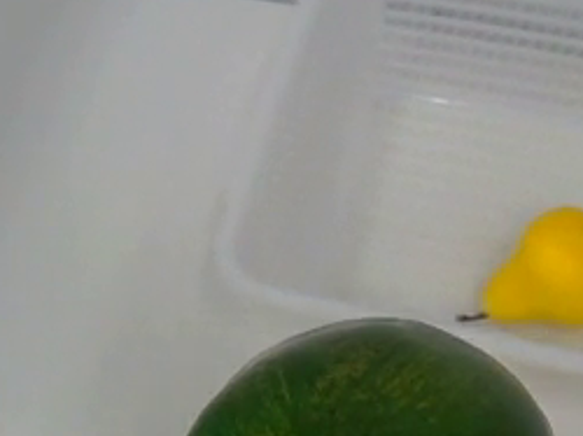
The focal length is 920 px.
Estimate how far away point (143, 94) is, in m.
0.699
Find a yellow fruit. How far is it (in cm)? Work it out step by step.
Position in the image: (563, 278)
Edges: (543, 322), (548, 212)
Size in the image = sqrt((548 - 543)**2 + (322 - 212)**2) = 110 px
Physical size ~ 6.8 cm
Depth = focal length * physical size / size in the image = 920 * 6.8 / 110 = 56.9 cm
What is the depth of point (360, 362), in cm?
12.5
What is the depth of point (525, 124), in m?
0.672
